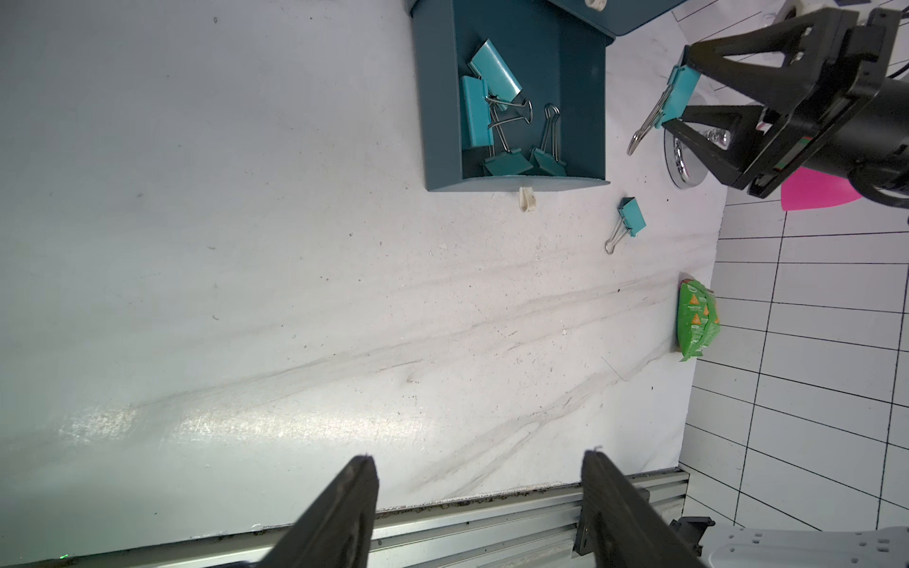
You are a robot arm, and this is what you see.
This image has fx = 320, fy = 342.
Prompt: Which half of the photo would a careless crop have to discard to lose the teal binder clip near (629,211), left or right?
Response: Right

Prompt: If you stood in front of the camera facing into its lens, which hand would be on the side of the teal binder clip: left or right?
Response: Left

